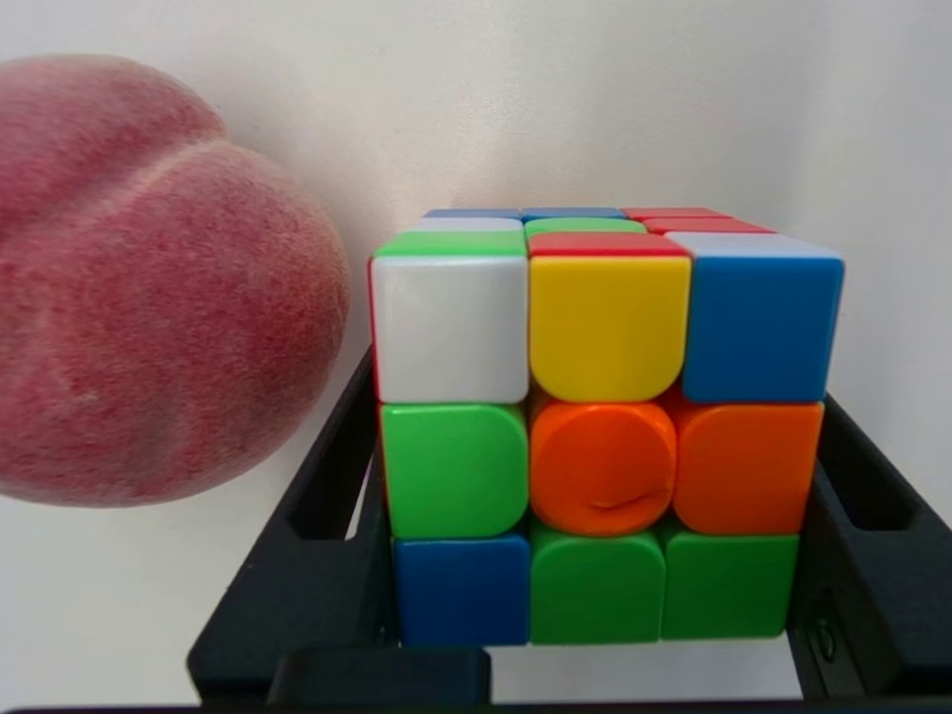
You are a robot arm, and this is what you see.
<question>open gripper how much for the cube @ (601, 425)?</question>
<answer>2.0 cm</answer>
<question>What's the 3D distance the peach @ (95, 288) to the cube @ (601, 425)?</question>
<answer>6.7 cm</answer>
